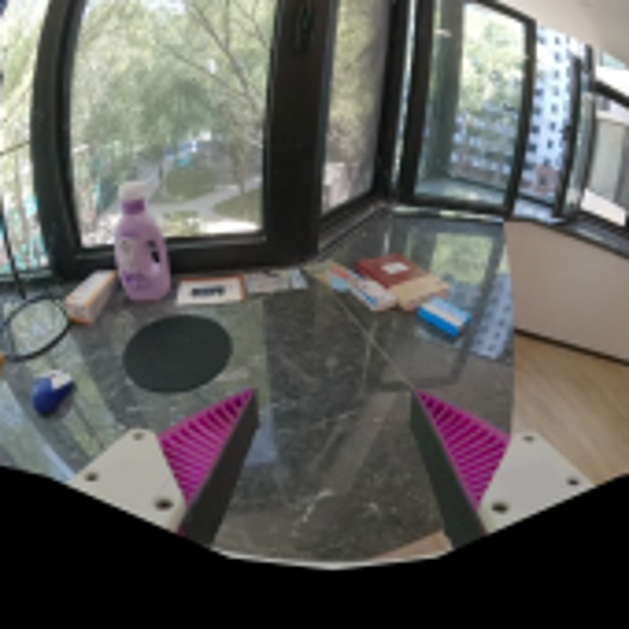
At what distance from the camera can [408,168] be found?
50.23 inches

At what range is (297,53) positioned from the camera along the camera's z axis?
518mm

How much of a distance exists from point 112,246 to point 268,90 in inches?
21.86

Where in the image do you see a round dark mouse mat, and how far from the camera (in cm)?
(179,349), 57.3 cm

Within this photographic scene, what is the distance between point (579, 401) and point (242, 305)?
2088 mm

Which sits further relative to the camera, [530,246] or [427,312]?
[530,246]

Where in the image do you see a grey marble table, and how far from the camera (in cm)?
(334, 382), 53.4 cm

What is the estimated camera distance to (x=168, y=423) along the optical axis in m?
0.437

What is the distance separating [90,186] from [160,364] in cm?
51.7

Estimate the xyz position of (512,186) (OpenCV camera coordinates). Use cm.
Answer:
(101.3, -63.0, 133.6)

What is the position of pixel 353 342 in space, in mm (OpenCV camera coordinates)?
(74, 54, 624)

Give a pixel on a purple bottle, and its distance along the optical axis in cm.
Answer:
(142, 242), 61.2 cm

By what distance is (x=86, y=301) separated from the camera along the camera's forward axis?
1.896ft

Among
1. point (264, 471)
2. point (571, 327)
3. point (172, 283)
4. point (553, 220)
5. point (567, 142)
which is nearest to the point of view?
point (264, 471)

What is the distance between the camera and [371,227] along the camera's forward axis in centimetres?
115.9

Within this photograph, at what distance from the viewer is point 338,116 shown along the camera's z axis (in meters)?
0.880

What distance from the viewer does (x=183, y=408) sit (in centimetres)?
46.4

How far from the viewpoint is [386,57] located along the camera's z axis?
98.7 centimetres

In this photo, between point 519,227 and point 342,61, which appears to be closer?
point 342,61

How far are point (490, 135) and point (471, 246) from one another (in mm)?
661
